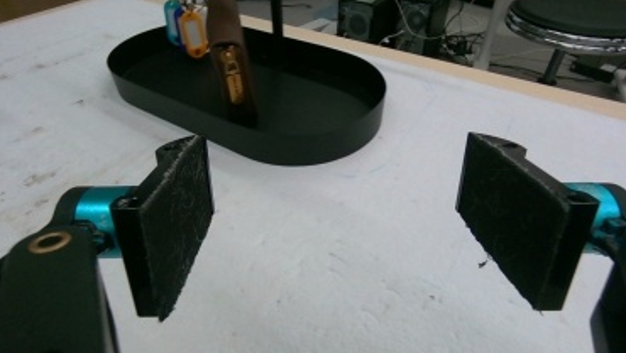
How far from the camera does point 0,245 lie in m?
0.23

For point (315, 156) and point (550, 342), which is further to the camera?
point (315, 156)

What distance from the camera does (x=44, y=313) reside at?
0.05 metres

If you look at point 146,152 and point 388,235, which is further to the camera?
point 146,152

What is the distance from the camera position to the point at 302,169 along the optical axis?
10.99 inches

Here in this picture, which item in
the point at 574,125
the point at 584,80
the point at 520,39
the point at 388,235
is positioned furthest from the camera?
the point at 520,39

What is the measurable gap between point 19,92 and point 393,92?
388 mm

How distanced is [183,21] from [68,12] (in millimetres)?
335

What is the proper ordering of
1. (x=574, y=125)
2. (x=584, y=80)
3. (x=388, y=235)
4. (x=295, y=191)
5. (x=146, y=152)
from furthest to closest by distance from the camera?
(x=584, y=80) > (x=574, y=125) > (x=146, y=152) > (x=295, y=191) > (x=388, y=235)

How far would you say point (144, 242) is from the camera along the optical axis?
0.07 metres

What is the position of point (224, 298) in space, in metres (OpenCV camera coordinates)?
(-0.049, 0.067, 0.200)

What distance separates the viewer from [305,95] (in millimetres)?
362

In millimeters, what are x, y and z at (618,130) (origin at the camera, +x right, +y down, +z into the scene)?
(256, -38, 312)

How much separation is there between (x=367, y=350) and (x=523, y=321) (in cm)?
8.2

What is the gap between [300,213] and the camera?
24.6 centimetres

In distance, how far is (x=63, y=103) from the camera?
0.36 m

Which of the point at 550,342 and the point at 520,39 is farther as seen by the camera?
the point at 520,39

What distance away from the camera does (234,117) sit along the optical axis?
12.34 inches

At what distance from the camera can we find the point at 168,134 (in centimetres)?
31.6

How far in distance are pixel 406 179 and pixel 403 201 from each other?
2.3 centimetres

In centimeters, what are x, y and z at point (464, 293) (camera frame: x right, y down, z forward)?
(8.3, 6.4, 20.1)

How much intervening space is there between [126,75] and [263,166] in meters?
0.23

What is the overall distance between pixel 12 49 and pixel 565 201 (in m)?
0.61
